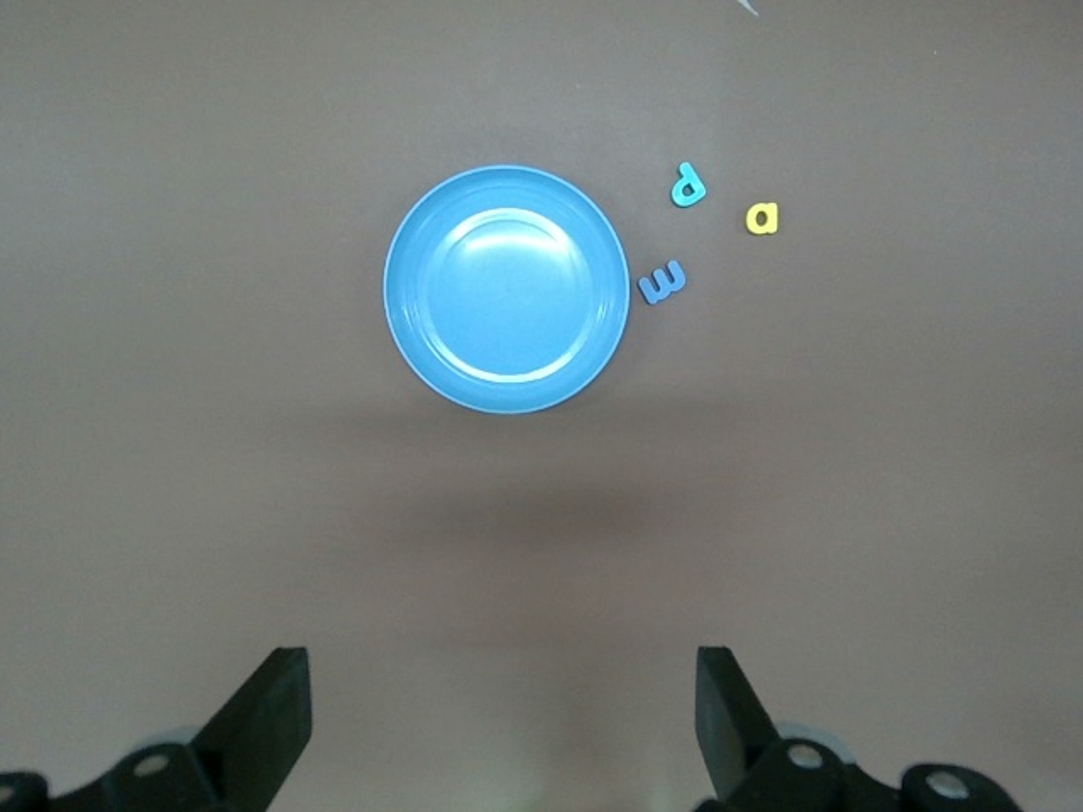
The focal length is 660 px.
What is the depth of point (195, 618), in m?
0.614
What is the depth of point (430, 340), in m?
0.550
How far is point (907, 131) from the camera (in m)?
0.524
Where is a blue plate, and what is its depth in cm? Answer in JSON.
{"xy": [505, 274], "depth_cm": 54.4}
